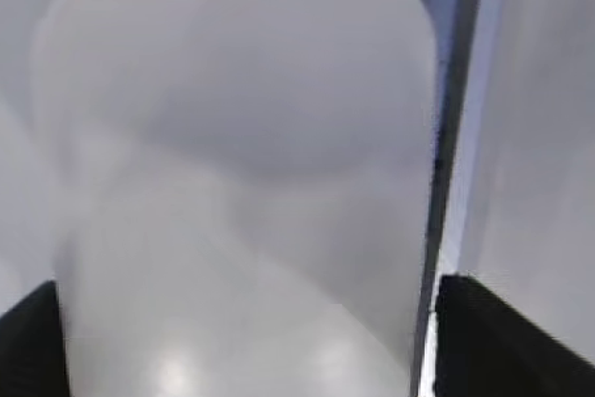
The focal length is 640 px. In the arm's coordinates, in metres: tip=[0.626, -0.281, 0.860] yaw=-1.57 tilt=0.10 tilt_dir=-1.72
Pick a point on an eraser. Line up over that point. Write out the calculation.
Eraser: at (239, 222)
Going straight down, the gripper lands at: (254, 318)
Gap right in the image: about -0.003 m
Gap up in the image: about 0.020 m
Image right, in the arm's axes = (cos(yaw), sin(yaw)) = (cos(-1.57), sin(-1.57)) = (0.001, -1.000)
Image up, in the arm's axes = (-sin(yaw), cos(yaw)) = (1.000, 0.001)
Move = gap right * image right + gap up * image up = -0.003 * (0.001, -1.000) + 0.020 * (1.000, 0.001) = (0.020, 0.003) m
Goal = tip + move = (0.626, -0.281) + (0.020, 0.003) = (0.646, -0.278) m
Distance to move = sqrt(0.020^2 + 0.003^2) = 0.02022 m
Lined up to begin with (within 0.02 m)? 0.02022 >= 0.02, so no
